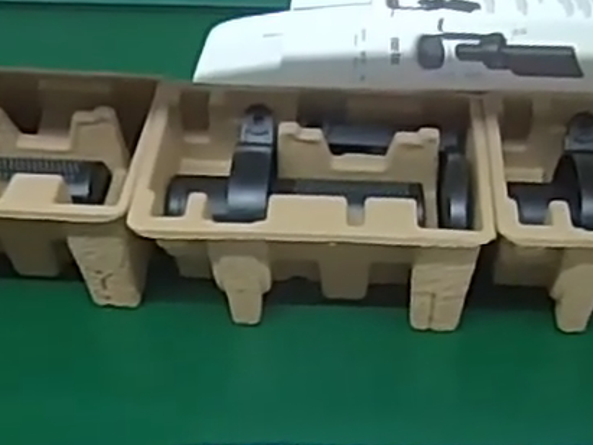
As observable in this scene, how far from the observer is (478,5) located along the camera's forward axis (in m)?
0.763

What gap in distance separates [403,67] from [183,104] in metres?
0.167

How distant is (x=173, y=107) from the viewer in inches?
25.29

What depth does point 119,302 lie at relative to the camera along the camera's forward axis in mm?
649

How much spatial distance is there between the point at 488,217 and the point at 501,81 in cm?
13.7

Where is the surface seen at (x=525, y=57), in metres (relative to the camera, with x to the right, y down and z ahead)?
(0.175, -0.126, 0.686)

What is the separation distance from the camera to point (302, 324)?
65.0cm

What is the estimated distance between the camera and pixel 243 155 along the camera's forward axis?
60.6cm

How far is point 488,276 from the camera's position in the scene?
0.589 meters

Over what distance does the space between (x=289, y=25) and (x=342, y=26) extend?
0.046 m

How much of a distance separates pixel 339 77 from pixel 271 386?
23.3 centimetres

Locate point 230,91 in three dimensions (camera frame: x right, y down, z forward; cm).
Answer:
(-4.6, -9.2, 64.9)

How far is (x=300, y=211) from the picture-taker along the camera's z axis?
569 millimetres

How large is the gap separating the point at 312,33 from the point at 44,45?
562 millimetres

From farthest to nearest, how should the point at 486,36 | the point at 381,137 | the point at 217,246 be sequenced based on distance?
1. the point at 486,36
2. the point at 381,137
3. the point at 217,246

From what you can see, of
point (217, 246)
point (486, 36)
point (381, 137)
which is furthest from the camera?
point (486, 36)

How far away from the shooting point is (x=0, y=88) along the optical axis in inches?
26.85

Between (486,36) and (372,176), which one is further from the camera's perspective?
(486,36)

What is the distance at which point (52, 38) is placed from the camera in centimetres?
117.2

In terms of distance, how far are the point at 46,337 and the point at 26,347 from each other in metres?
0.019

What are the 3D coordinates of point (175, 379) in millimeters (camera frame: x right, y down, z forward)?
(-89, 116, 682)

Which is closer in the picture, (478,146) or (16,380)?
(478,146)
